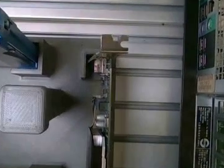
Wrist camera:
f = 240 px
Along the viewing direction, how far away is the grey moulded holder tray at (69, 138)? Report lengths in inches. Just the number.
10.9

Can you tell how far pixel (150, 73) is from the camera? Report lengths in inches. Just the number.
11.6

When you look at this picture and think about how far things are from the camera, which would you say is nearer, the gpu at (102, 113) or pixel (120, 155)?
gpu at (102, 113)

